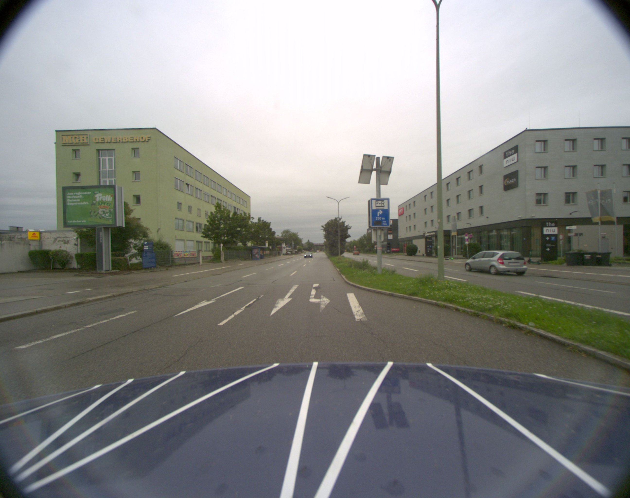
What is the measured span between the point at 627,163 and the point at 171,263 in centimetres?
5070

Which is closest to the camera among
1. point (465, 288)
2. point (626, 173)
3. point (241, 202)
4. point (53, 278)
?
point (465, 288)

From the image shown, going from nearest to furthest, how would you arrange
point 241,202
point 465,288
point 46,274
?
point 465,288 < point 46,274 < point 241,202

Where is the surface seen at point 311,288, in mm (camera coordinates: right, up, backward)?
(-214, -1620, -9684)

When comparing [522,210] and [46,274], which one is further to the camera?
[522,210]

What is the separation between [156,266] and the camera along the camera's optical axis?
17.8m

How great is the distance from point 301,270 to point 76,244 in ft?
59.4

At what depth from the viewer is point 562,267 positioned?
15903mm

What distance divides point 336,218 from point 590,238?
1339 inches

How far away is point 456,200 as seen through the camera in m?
40.2

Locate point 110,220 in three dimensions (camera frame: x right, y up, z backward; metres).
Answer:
(-13.79, 2.05, -14.81)

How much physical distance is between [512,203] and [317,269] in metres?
27.5

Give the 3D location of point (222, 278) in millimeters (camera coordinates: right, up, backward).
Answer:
(-6559, -1882, -15515)

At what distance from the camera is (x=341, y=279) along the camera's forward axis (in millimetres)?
11964

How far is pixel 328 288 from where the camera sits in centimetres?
942

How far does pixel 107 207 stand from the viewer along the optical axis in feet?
48.7

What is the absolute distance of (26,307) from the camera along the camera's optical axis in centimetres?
744

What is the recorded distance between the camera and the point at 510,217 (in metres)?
28.6

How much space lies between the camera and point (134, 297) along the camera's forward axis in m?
9.64

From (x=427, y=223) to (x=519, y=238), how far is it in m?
20.1

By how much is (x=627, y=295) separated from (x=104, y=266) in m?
26.1

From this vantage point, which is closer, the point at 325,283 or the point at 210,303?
the point at 210,303

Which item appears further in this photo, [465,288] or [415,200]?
[415,200]
